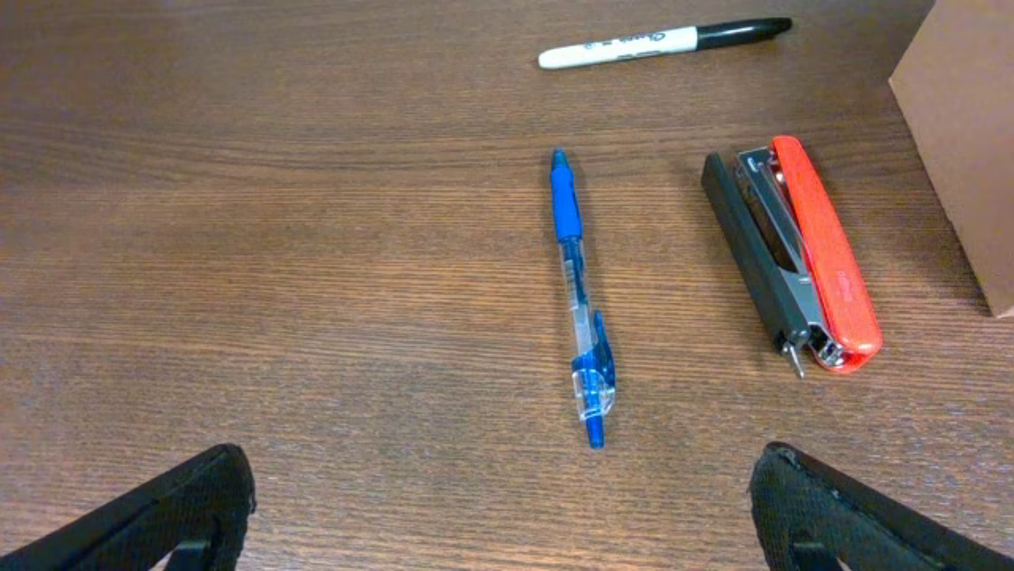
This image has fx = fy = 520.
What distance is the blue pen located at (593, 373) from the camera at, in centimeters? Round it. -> Approximately 19 centimeters.
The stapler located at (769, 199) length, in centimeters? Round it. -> Approximately 10 centimeters.
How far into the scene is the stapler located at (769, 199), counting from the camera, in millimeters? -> Approximately 210 millimeters.
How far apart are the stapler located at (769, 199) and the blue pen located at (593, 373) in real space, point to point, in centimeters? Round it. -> Approximately 10 centimeters.
